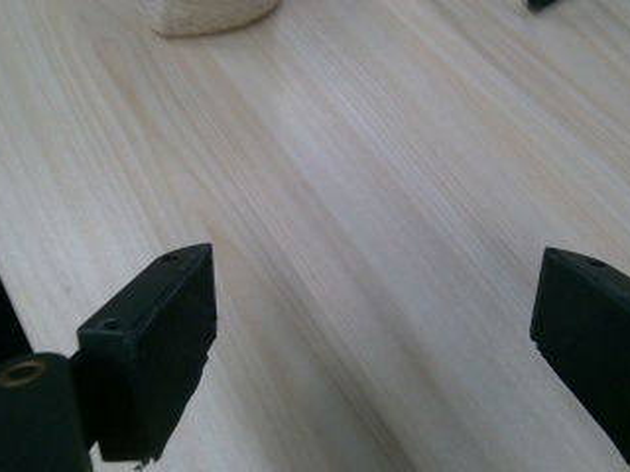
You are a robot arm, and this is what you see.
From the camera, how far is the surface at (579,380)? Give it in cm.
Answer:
Maybe 8.1 centimetres.
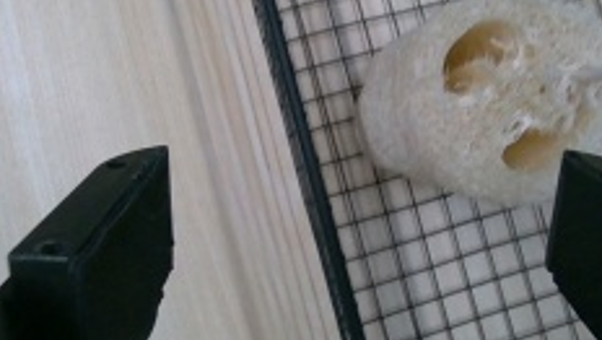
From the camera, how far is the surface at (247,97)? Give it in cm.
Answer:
Maybe 22.9 centimetres.
